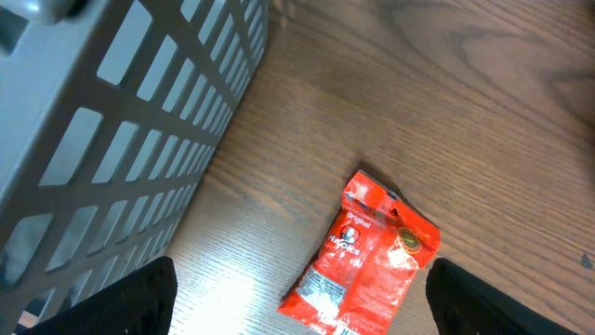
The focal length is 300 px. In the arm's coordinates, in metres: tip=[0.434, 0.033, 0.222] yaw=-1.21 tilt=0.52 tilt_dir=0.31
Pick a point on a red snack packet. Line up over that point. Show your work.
Red snack packet: at (381, 243)
Where the gripper would land: (292, 213)
Gap right in the image ≈ 0.085 m
Gap up in the image ≈ -0.025 m
Image right, in the arm's axes = (cos(yaw), sin(yaw)) = (cos(-1.21), sin(-1.21)) = (0.353, -0.936)
Image up, in the arm's axes = (-sin(yaw), cos(yaw)) = (0.936, 0.353)
Move = gap right * image right + gap up * image up = 0.085 * (0.353, -0.936) + (-0.025) * (0.936, 0.353) = (0.007, -0.088) m
Goal = tip + move = (0.434, 0.033) + (0.007, -0.088) = (0.441, -0.055) m
Distance to move = sqrt(0.007^2 + (-0.088)^2) = 0.088 m
Already lined up (within 0.02 m)? 0.088 >= 0.02, so no
